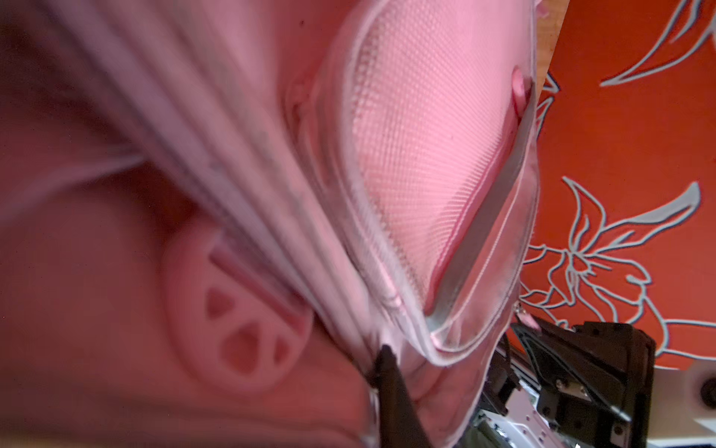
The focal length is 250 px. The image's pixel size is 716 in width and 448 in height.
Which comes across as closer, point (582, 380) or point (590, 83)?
point (582, 380)

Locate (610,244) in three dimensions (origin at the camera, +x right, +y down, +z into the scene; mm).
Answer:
(488, 54, 495)

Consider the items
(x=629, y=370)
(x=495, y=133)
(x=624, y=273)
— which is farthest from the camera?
(x=624, y=273)

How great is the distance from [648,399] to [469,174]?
0.787ft

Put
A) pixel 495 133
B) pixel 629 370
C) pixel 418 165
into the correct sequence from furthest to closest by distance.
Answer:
pixel 629 370, pixel 495 133, pixel 418 165

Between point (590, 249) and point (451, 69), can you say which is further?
point (590, 249)

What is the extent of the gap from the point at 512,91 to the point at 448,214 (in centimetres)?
11.6

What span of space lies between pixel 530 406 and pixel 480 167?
1.472 ft

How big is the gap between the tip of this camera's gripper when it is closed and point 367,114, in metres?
0.08

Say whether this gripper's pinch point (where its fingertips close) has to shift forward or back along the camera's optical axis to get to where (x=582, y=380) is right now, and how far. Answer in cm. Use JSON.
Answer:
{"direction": "forward", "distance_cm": 10.6}

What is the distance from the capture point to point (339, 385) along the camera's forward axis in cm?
7.5

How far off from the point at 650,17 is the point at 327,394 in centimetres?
63.1

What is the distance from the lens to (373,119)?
6.6cm

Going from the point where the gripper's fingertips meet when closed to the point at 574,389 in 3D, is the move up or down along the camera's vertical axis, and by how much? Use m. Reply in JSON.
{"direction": "down", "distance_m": 0.091}

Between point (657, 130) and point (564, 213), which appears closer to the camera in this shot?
point (657, 130)

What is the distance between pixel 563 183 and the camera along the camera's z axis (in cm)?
52.5

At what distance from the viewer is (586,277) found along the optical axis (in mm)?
543

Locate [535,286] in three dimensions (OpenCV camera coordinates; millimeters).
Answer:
(436, 169, 637)

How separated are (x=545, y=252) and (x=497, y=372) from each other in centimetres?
32.2

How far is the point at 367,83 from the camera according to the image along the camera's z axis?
6.2 cm

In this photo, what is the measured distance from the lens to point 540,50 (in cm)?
37.4

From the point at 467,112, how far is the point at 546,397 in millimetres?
269

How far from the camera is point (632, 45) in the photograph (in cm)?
39.9

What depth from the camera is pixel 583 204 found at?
1.675 feet

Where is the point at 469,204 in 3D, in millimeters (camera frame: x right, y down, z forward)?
(54, -5, 127)

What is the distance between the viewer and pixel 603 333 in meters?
0.23

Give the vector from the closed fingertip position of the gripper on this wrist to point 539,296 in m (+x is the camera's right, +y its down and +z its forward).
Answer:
(0.446, 0.142, 0.543)
